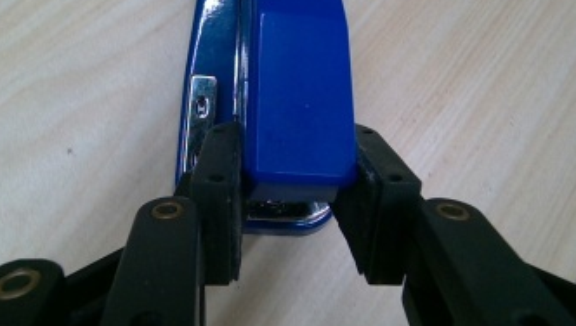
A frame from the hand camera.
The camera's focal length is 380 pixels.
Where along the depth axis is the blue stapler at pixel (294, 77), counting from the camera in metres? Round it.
approximately 0.09 m
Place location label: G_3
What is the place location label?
G_3
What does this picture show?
A black two-fingered gripper is positioned around a blue stapler on a light wood-grain surface.
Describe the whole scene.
A shiny blue stapler lies on a pale surface with a wood grain. Two black gripper fingers reach in from the bottom of the view, one on each side of the stapler's end. The rest of the surface in view looks clear.
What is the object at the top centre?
A blue stapler
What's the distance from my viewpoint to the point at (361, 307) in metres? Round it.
approximately 0.14 m
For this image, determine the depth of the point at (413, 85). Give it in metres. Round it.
approximately 0.16 m
